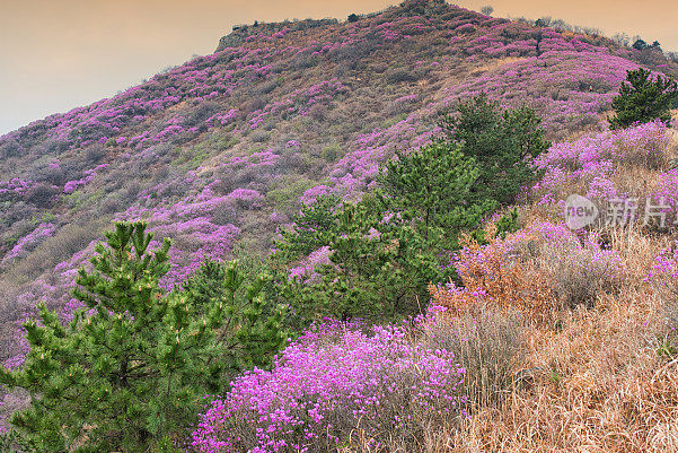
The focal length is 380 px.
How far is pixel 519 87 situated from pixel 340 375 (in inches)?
804

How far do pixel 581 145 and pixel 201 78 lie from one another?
109 feet

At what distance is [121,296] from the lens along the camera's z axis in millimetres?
3131

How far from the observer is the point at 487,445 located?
8.93ft

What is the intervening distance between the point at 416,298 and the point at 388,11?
41.5 metres

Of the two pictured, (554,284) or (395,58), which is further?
(395,58)

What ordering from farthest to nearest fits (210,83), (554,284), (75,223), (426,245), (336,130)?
(210,83), (336,130), (75,223), (426,245), (554,284)

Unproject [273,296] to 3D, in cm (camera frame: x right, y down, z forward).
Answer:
(-93, 100, 567)

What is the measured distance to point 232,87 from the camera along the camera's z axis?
32.4m

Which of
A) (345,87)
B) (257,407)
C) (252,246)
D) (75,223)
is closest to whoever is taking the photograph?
(257,407)

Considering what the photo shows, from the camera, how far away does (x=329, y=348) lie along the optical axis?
4099mm

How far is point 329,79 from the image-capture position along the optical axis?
29539mm

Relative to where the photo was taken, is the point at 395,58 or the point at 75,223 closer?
the point at 75,223

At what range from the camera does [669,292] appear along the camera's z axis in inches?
132

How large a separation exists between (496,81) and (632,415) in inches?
862

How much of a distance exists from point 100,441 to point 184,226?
12021 mm

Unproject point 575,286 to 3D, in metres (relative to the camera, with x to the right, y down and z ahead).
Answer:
(3.00, 0.75, 4.70)

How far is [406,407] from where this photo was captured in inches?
121

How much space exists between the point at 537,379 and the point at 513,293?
169 centimetres

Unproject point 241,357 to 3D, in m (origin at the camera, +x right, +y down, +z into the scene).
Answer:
(-0.87, 1.18, 3.61)

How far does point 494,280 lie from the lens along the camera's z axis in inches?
195

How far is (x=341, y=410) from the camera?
10.3 feet

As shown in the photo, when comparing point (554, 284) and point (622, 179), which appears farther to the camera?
point (622, 179)
